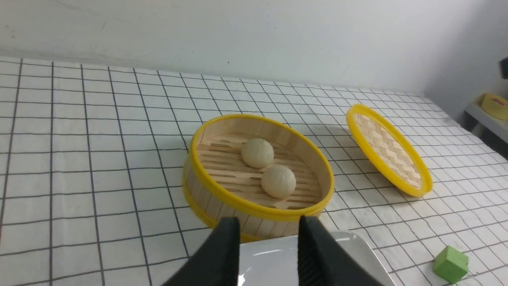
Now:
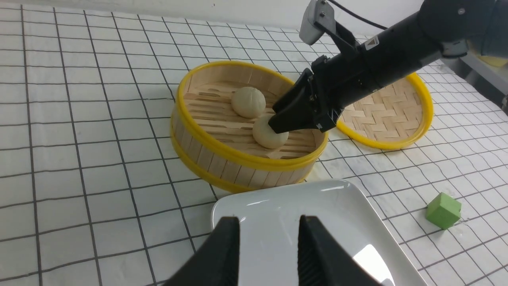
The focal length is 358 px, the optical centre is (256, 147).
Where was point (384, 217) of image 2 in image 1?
[390, 270]
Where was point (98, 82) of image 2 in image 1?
[117, 133]
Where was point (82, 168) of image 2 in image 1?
[97, 216]
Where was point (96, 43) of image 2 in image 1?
[118, 97]
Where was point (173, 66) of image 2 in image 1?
[188, 118]
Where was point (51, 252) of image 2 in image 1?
out of view
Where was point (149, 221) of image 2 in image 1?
[157, 270]
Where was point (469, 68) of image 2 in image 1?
[474, 120]
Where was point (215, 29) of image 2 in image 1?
[229, 84]
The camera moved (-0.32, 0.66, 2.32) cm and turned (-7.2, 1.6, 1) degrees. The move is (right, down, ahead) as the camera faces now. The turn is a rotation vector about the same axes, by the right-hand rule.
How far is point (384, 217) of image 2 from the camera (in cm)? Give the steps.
Match in image 1: (390, 270)
Lens distortion: small
With the camera's turn undone = (390, 270) rotated by (7.2, -1.6, -1) degrees = (376, 218)
Shift in x = 376 - 384 = -8 px, too small to triangulate
Depth ≈ 51.2 cm
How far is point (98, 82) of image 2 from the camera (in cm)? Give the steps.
Match in image 1: (117, 133)
Lens distortion: small
With the camera's turn undone = (117, 133) rotated by (7.2, -1.6, -1) degrees = (103, 90)
Shift in y = 90 - 82 = 8 px, too small to triangulate
Depth ≈ 51.8 cm
